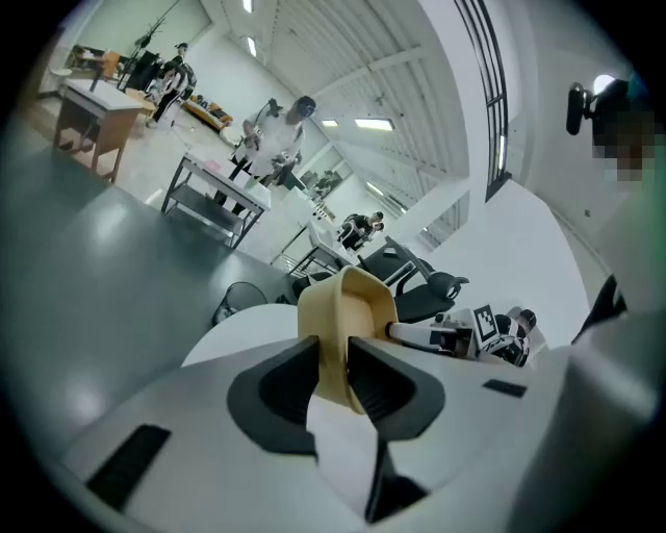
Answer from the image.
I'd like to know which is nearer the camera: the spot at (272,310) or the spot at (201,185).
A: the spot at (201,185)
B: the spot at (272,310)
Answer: B: the spot at (272,310)
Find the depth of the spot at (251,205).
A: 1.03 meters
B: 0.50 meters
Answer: A: 1.03 meters
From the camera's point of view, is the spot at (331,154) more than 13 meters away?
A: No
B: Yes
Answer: A: No
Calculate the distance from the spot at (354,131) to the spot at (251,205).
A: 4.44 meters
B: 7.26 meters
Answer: A: 4.44 meters
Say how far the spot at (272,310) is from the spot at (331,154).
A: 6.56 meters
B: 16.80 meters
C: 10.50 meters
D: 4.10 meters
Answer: A: 6.56 meters
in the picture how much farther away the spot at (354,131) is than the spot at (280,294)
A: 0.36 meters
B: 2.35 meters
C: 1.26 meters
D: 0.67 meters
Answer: B: 2.35 meters
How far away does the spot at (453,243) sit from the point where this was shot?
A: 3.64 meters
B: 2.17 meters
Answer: B: 2.17 meters
